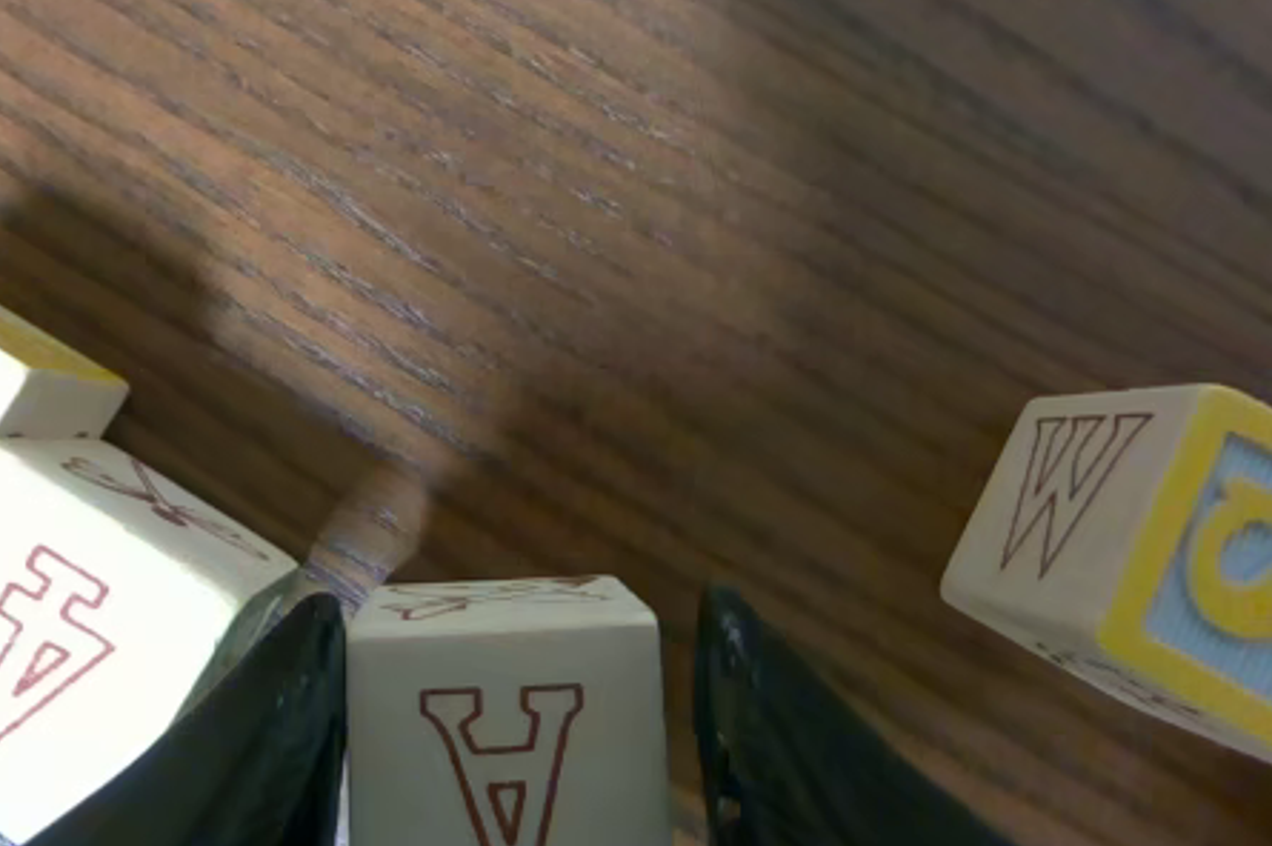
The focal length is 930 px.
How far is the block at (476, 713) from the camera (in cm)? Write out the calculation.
Actual size ≈ 2.8 cm
Edge pixels: (350, 713), (661, 713)
Size in pixels = 661 - 350 = 311 px
Depth = focal length · actual size / size in pixels = 930 · 2.8 / 311 = 8.4 cm
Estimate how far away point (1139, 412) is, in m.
0.10
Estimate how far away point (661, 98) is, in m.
0.12
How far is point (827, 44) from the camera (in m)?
0.13
